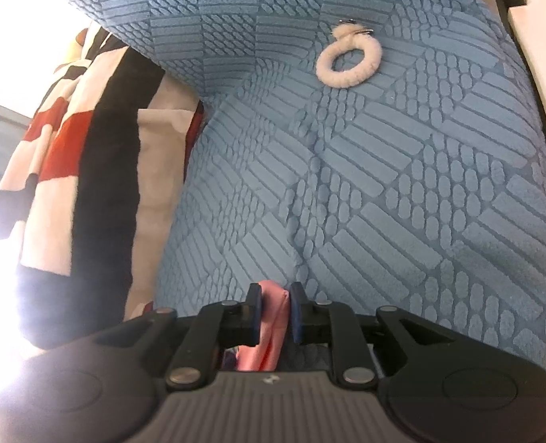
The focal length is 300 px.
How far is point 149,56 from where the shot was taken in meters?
0.307

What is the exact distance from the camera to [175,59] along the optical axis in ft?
1.022

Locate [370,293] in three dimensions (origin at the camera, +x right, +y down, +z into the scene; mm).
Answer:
(56, 41, 162)

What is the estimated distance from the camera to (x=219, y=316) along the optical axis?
0.086 m

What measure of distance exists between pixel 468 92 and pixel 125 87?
36.8 centimetres

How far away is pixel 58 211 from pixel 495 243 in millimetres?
397

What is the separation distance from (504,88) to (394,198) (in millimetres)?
111

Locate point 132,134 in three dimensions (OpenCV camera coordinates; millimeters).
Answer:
(-170, -105, 322)

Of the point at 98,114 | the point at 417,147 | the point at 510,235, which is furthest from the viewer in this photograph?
the point at 98,114

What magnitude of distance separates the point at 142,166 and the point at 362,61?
266mm

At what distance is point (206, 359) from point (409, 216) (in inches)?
5.55

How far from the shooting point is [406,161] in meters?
0.172

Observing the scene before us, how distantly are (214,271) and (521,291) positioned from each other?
0.767 ft

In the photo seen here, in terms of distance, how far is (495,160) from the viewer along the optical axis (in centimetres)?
13.3

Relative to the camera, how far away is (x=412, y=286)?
14.9 cm

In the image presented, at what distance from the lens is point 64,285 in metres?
0.267

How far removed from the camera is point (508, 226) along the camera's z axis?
0.401 ft

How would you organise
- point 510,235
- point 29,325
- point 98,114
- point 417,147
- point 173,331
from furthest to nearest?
point 98,114
point 29,325
point 417,147
point 510,235
point 173,331

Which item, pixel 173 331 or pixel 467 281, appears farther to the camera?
pixel 467 281

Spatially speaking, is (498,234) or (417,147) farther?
(417,147)

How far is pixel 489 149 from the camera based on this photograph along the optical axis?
137mm

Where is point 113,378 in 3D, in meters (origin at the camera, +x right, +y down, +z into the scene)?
(-0.035, 0.034, 0.052)

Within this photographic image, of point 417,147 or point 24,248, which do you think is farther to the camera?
point 24,248
